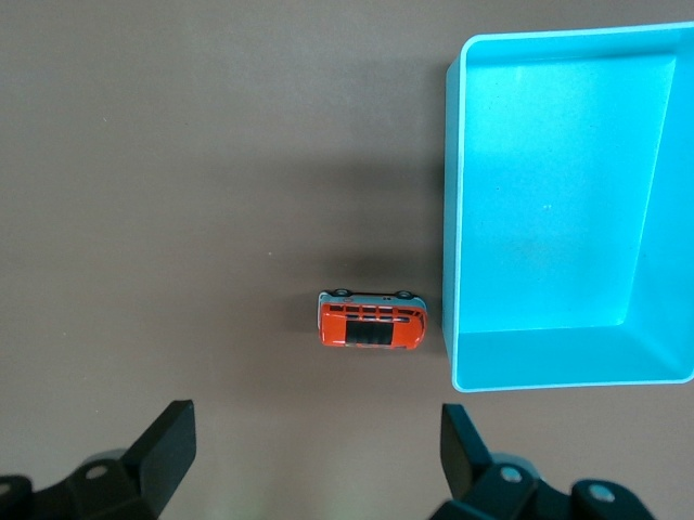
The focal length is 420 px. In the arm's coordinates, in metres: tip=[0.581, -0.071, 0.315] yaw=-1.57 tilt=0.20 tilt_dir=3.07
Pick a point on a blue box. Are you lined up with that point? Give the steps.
Blue box: pixel (569, 216)
Going straight down, the gripper lands at: (341, 226)
Gap right in the image: about 0.253 m
Gap up in the image: about 0.012 m
Image right, in the arm's axes = (cos(yaw), sin(yaw)) = (cos(-1.57), sin(-1.57)) = (0.001, -1.000)
Image up, in the arm's axes = (-sin(yaw), cos(yaw)) = (1.000, 0.001)
Move = gap right * image right + gap up * image up = 0.253 * (0.001, -1.000) + 0.012 * (1.000, 0.001) = (0.012, -0.253) m
New position = tip + move = (0.581, -0.071) + (0.012, -0.253) = (0.593, -0.324) m
Length of the move = sqrt(0.012^2 + (-0.253)^2) = 0.253 m
Lined up (within 0.02 m)? 0.253 >= 0.02, so no
